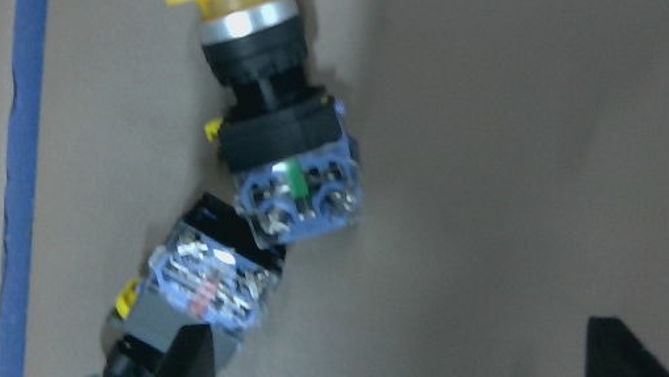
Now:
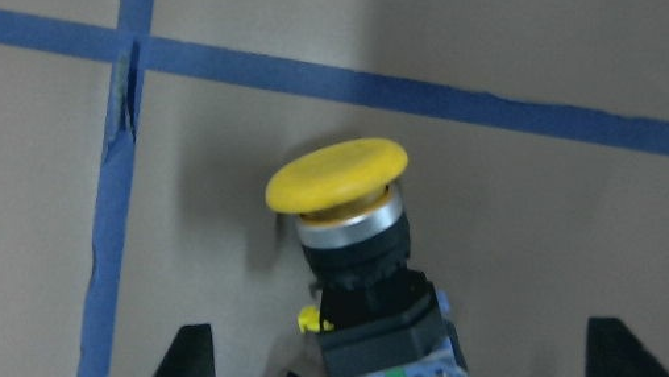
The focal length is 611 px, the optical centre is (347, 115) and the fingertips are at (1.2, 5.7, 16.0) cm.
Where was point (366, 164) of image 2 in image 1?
out of view
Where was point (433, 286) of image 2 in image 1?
[334, 96]
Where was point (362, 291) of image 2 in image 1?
[257, 86]
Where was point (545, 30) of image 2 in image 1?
out of view
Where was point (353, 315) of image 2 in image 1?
[250, 111]
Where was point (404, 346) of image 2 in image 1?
[299, 137]
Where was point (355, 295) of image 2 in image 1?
[251, 90]
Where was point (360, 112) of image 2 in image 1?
out of view
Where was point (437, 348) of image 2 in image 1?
[330, 140]
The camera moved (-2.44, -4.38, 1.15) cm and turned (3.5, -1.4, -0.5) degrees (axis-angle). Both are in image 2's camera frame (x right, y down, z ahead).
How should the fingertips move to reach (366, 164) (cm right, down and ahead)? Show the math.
Same point in image 1: out of view, so can't triangulate
Depth ~ 15.6 cm
Right of the camera = (x - centre x) * depth / focal length = (366 - 347) * 15.6 / 611 = 0.5 cm
Down from the camera = (y - centre y) * depth / focal length = (164 - 115) * 15.6 / 611 = 1.3 cm
From the fingertips = (right, down, depth) - fingertips = (0.5, 1.3, 15.6) - (1.2, 5.7, 16.0) = (-0.7, -4.4, -0.4) cm
If I closed now, would that point be between the fingertips? no
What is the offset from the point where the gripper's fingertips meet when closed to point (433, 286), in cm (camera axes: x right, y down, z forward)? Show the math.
Same point in image 1: (334, 96)
Lens distortion: small
Corrected for the turn = (334, 96) rotated by (-3.5, 1.4, 0.5) degrees = (349, 133)
Disparity in y = 133 - 286 = -153 px
Pixels from centre = 133 - 115 = 18 px
Depth = (focal length * move down - pixels from centre * move ahead) / disparity = (611 * (-4.38) - 18 * 1.15) / (-153) = (-2676.18 - 20.7) / (-153) = -2696.88 / (-153) = 17.6 cm
Right of the camera = (x - centre x) * depth / focal length = (433 - 347) * 17.6 / 611 = 2.5 cm
Down from the camera = (y - centre y) * depth / focal length = (286 - 115) * 17.6 / 611 = 4.9 cm
From the fingertips = (right, down, depth) - fingertips = (2.5, 4.9, 17.6) - (1.2, 5.7, 16.0) = (1.3, -0.8, 1.6) cm
If I closed now, would that point be between the fingertips? no
